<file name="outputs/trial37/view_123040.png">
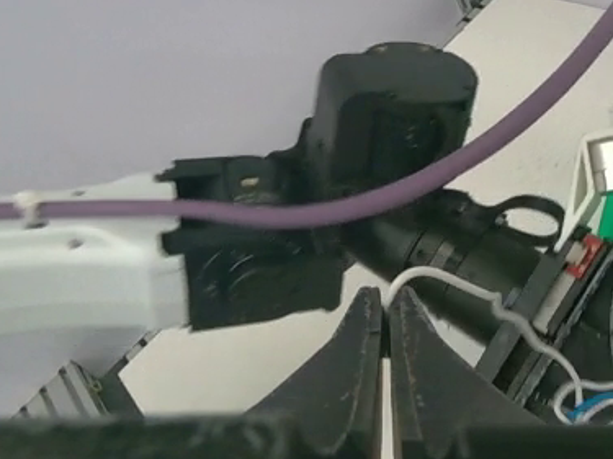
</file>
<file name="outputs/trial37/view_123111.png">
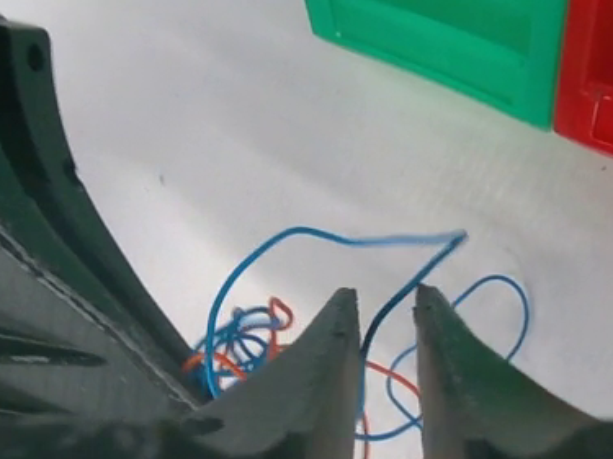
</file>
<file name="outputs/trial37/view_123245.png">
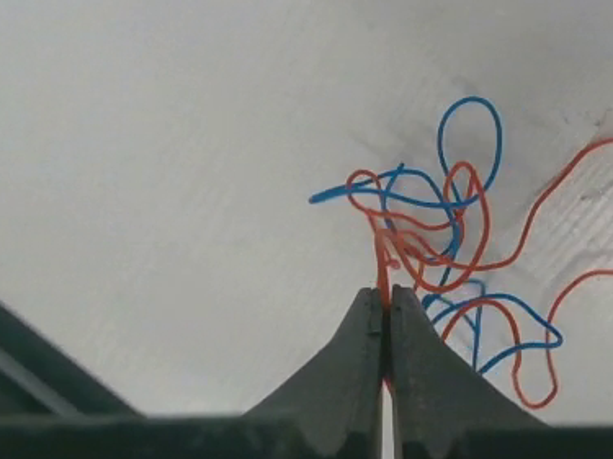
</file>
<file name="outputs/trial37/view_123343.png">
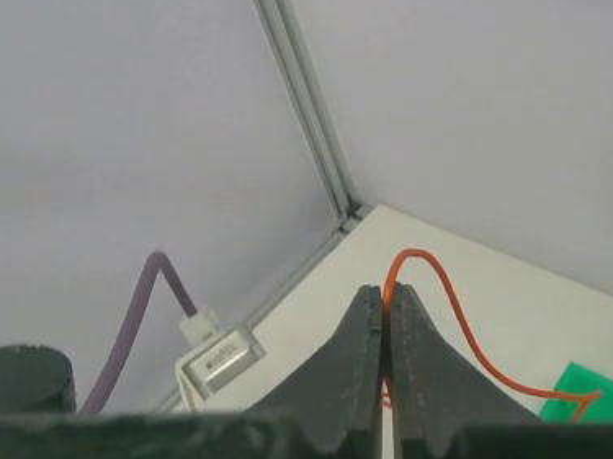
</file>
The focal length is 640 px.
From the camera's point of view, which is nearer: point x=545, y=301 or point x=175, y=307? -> point x=545, y=301
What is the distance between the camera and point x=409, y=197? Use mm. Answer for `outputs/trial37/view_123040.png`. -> 256
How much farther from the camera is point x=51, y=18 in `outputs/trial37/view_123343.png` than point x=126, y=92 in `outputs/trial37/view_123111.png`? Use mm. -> 190
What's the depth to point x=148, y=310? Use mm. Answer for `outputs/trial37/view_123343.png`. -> 793
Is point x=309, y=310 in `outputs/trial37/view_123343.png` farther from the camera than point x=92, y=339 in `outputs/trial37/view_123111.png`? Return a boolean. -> true
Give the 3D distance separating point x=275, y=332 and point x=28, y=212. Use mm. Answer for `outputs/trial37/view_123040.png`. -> 416
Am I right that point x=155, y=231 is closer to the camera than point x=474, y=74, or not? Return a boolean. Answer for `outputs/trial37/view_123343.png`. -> false
